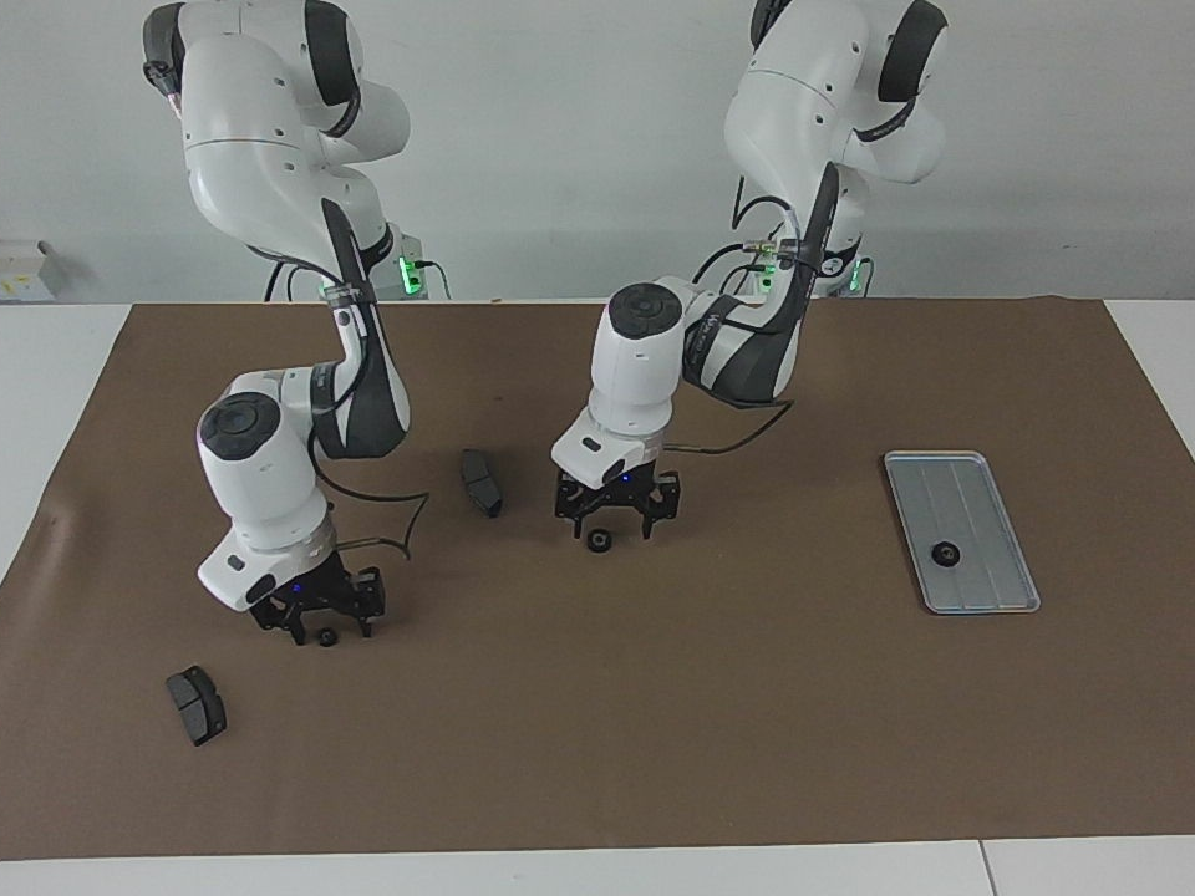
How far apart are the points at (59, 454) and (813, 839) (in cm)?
107.5
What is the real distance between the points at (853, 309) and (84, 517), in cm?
115.4
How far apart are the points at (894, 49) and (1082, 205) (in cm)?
143.7
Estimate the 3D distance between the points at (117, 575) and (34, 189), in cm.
128.3
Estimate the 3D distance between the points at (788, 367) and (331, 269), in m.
0.46
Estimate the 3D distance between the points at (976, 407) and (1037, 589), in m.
0.29
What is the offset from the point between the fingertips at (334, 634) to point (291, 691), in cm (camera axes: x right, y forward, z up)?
-3.3, -4.2, -5.5
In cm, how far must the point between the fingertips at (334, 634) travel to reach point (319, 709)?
9.0
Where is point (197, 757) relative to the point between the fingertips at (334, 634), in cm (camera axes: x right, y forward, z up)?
-11.7, -8.7, -11.2
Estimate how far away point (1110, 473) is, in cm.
107.1
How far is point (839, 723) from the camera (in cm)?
85.9
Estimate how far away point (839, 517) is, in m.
1.02
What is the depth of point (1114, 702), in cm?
88.1
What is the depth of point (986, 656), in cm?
90.7
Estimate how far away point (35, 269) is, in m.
1.85
